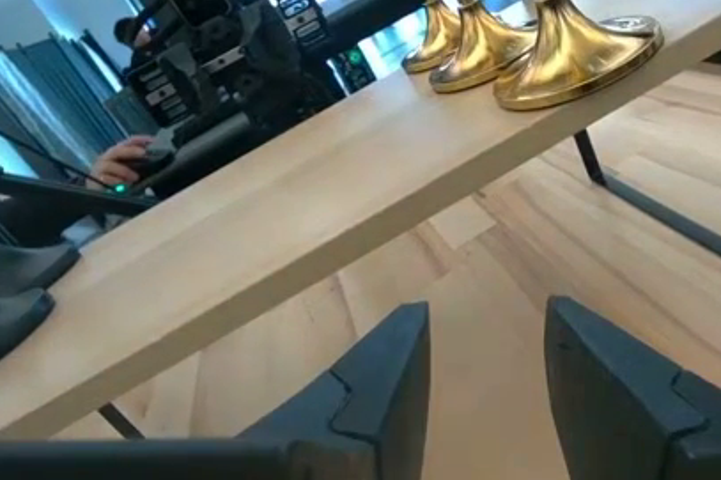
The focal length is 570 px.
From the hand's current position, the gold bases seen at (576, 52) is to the right.
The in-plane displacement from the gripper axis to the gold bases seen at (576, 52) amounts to 0.038 metres right and 0.041 metres up.
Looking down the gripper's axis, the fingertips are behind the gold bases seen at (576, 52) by 0.118 metres.
